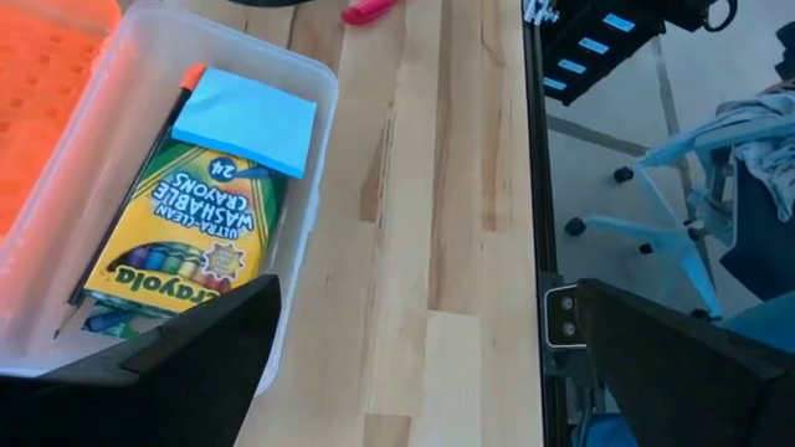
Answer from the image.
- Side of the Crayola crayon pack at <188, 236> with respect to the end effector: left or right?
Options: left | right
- left
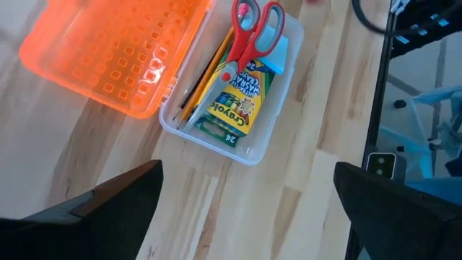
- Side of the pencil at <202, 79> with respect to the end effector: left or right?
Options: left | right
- left
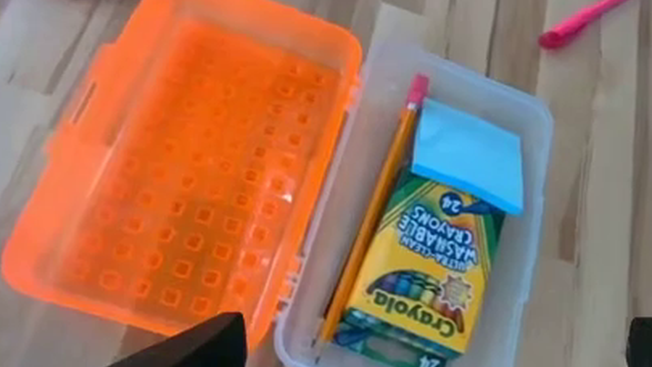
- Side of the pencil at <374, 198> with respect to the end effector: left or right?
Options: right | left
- left
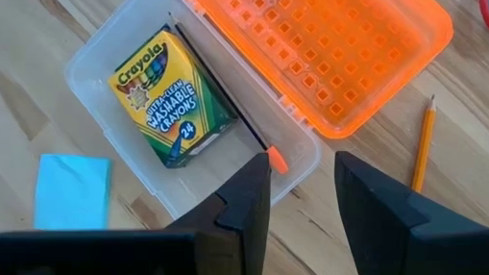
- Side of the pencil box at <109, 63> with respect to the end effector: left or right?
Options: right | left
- left
